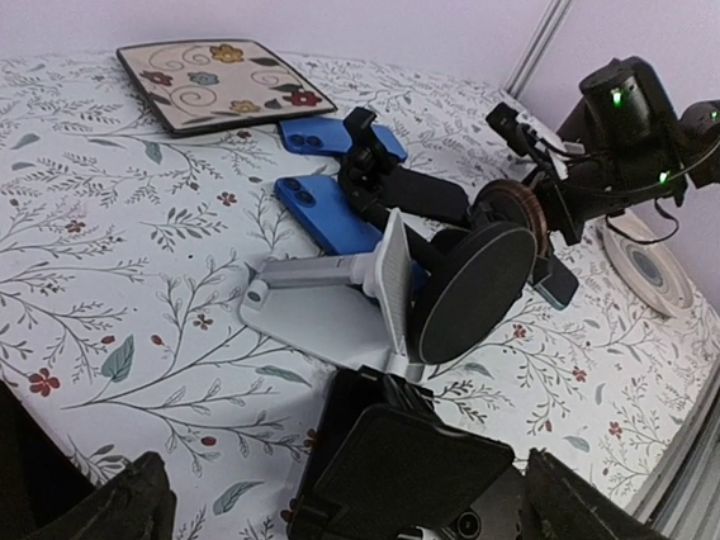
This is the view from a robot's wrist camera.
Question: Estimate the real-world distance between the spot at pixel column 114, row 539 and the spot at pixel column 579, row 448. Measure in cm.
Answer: 33.6cm

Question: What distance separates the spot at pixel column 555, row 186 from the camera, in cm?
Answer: 35.3cm

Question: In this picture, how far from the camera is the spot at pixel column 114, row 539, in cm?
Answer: 6.7cm

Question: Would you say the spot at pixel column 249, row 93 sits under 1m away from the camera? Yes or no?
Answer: Yes

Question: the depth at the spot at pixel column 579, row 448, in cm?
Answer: 29.8cm

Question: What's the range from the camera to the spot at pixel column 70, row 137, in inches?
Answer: 12.9in

